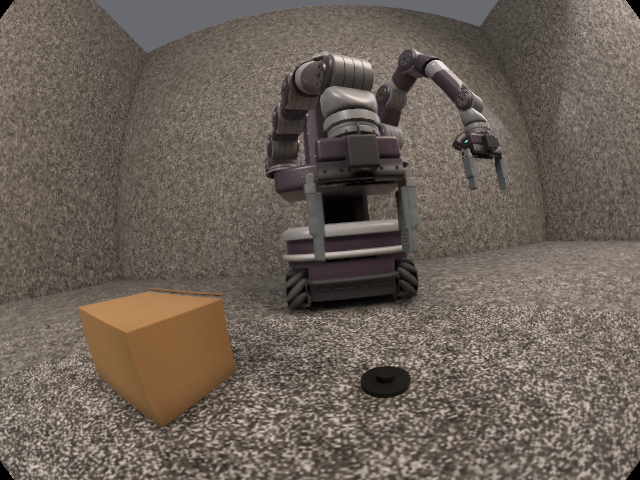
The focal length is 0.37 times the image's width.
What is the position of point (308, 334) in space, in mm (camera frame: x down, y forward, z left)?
(208, 488, 25)

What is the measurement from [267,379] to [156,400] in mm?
172

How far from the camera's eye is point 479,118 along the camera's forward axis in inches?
16.62

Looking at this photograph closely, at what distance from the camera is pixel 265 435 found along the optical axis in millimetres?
187

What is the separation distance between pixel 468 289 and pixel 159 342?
804 millimetres

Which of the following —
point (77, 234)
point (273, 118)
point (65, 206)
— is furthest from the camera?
point (77, 234)

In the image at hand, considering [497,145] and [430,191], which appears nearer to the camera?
[497,145]

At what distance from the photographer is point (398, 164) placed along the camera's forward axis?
0.778 feet

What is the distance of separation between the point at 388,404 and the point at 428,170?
64.44 inches

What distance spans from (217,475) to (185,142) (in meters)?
2.03

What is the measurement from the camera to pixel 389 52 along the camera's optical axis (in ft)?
5.01

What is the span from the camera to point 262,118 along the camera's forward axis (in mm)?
1555

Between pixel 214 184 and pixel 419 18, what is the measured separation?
2.65 metres

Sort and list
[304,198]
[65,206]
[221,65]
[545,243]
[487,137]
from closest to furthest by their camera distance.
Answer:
[487,137], [304,198], [65,206], [545,243], [221,65]

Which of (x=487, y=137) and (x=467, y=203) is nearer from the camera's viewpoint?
(x=487, y=137)

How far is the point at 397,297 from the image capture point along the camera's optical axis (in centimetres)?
65.5

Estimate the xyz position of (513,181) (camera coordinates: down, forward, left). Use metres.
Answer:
(-0.508, 1.503, -1.680)

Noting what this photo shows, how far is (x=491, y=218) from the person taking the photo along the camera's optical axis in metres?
1.51

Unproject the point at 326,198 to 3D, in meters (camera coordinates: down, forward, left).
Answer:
(-0.166, 0.927, -0.026)

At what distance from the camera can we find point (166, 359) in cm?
21.0

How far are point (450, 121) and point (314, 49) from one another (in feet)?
4.23

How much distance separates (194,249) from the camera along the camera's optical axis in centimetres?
157.1

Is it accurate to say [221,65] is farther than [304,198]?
Yes
